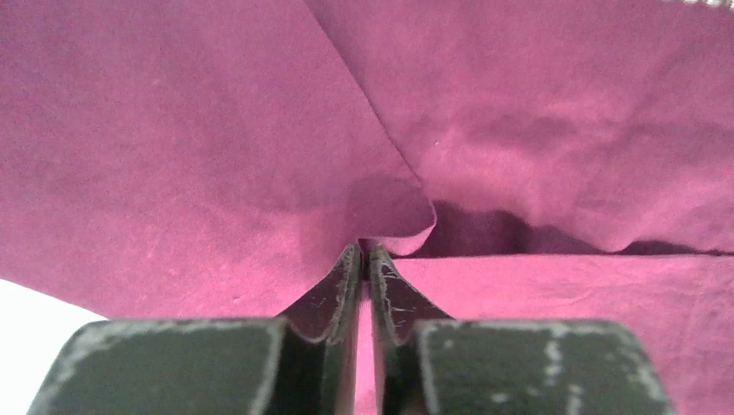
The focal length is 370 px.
1. Camera-to-point (237, 287) range? Answer in cm. No need to be exact. Reply in plain English.
From the viewpoint of this photo, point (237, 287) is 19 cm away.
2. From the camera's point of view, which is nearer: point (225, 16) or point (548, 160)? Reply in plain English.
Point (225, 16) and point (548, 160) differ in depth, and the closer of them is point (225, 16).
3. How far is point (160, 73) located from point (237, 287)? Answer in cm. No need to be exact. Reply in plain English.
distance from point (160, 73) to point (237, 287) is roughly 11 cm
